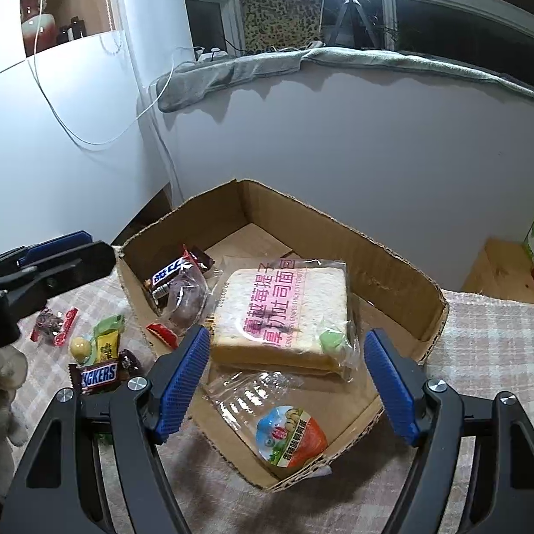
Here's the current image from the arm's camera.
[request] If the photo were rotated 180 degrees, which side of the red-edged packet near (156, 328) would the bagged bread slice near (272, 317) be on, left or right? Format: JSON
[reply] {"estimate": "left"}
[request] Would a robot that believes the red-edged packet near (156, 328) is further right than the bagged bread slice near (272, 317) in this view be mistaken? Format: JSON
[reply] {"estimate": "yes"}
